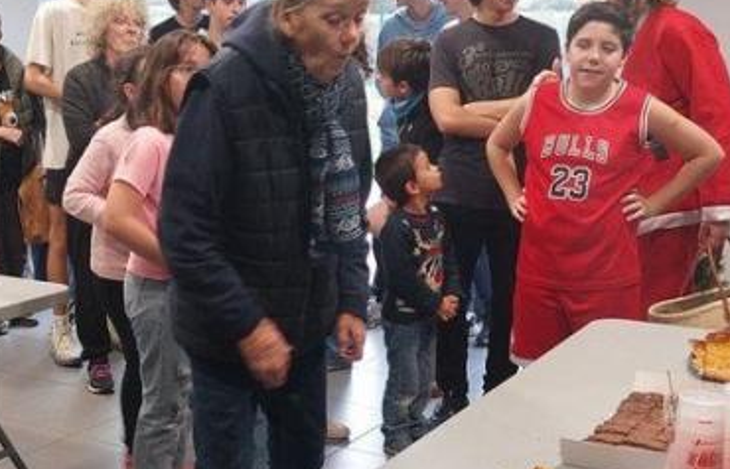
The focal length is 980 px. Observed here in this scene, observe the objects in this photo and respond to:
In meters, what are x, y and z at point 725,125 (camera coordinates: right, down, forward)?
(0.87, -0.27, 2.48)

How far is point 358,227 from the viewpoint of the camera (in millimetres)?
1858

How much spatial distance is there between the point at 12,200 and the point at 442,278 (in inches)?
88.3

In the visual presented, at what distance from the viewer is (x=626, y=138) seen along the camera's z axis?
7.23 feet

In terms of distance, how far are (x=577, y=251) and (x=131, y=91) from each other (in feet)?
3.60

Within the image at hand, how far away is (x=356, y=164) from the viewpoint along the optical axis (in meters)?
1.91

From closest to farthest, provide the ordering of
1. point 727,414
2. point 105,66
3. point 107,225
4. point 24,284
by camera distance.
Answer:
point 727,414 < point 107,225 < point 24,284 < point 105,66

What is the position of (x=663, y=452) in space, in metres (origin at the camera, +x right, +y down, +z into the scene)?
(0.37, 0.27, 1.27)

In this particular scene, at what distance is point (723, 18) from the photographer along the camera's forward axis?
13.6ft

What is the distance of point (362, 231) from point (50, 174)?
1976 millimetres

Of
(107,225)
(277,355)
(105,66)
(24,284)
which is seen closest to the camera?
(277,355)

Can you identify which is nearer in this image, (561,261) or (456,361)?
(561,261)

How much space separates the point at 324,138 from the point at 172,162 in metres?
0.28

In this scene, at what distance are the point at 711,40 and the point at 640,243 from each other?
531mm

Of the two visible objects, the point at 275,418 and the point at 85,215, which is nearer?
the point at 275,418

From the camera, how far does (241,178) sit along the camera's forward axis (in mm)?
1621

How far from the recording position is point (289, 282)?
5.59 feet

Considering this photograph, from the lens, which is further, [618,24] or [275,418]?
[618,24]

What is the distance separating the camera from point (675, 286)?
8.60 ft

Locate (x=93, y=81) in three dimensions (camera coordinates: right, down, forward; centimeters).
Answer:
(-84, -47, 295)

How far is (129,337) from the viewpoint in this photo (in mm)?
2586

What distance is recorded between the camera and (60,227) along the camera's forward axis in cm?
394

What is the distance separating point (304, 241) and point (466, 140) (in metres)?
1.27
